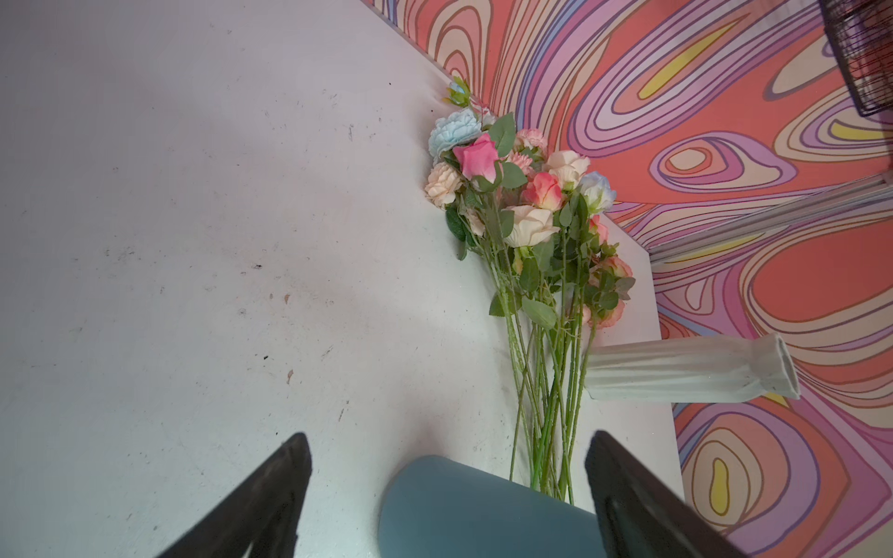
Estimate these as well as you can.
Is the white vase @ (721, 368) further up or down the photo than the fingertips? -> up
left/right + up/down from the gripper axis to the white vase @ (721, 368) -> right 33.1cm and down 17.9cm
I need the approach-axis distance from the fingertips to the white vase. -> 22.6cm
